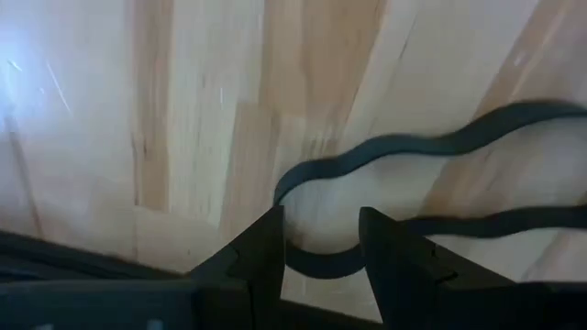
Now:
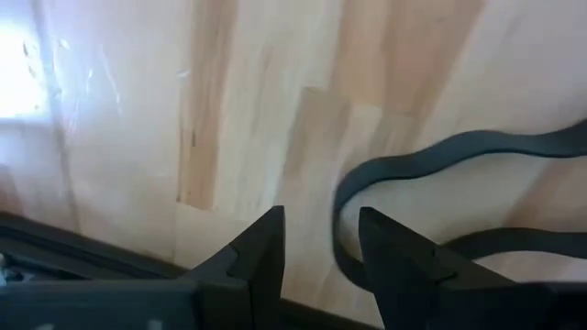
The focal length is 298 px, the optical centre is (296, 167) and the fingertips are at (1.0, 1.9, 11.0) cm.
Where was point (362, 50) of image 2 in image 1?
[284, 69]
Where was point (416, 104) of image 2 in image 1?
[335, 113]
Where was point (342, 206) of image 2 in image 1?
[281, 203]
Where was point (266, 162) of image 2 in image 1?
[212, 167]
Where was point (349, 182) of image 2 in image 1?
[286, 182]
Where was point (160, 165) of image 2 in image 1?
[115, 172]
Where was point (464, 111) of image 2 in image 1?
[376, 118]
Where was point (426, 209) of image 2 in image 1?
[353, 202]
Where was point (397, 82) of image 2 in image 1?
[316, 95]
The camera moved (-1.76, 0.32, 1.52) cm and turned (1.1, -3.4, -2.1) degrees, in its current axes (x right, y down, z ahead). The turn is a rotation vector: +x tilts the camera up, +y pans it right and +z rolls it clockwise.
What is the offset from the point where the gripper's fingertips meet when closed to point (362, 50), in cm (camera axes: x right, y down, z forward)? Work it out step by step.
Same point in image 1: (284, 69)
Lens distortion: small
With the camera's turn undone = (284, 69) rotated by (-1.1, 3.4, 2.1) degrees = (305, 75)
Shift in x = 305 - 362 = -57 px
Pixels from centre = 305 - 296 = 9 px
Depth = (focal length × move right - pixels from centre × move ahead) / shift = (298 × (-1.76) - 9 × 1.52) / (-57) = (-524.48 - 13.68) / (-57) = -538.16 / (-57) = 9.4 cm
Right of the camera = (x - centre x) × depth / focal length = (362 - 296) × 9.4 / 298 = 2.1 cm
Down from the camera = (y - centre y) × depth / focal length = (50 - 167) × 9.4 / 298 = -3.7 cm
From the fingertips = (right, down, depth) - fingertips = (2.1, -3.7, 9.4) - (1.0, 1.9, 11.0) = (1.1, -5.6, -1.6) cm
Between the fingers? no
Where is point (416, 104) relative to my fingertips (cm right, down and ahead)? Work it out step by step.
Same point in image 1: (335, 113)
Lens distortion: small
With the camera's turn undone = (335, 113) rotated by (-1.1, 3.4, 2.1) degrees = (355, 120)
Shift in x = 355 - 416 = -61 px
Pixels from centre = 355 - 296 = 59 px
Depth = (focal length × move right - pixels from centre × move ahead) / shift = (298 × (-1.76) - 59 × 1.52) / (-61) = (-524.48 - 89.68) / (-61) = -614.16 / (-61) = 10.1 cm
Right of the camera = (x - centre x) × depth / focal length = (416 - 296) × 10.1 / 298 = 4.1 cm
Down from the camera = (y - centre y) × depth / focal length = (104 - 167) × 10.1 / 298 = -2.1 cm
From the fingertips = (right, down, depth) - fingertips = (4.1, -2.1, 10.1) - (1.0, 1.9, 11.0) = (3.1, -4.0, -0.9) cm
Between the fingers? no
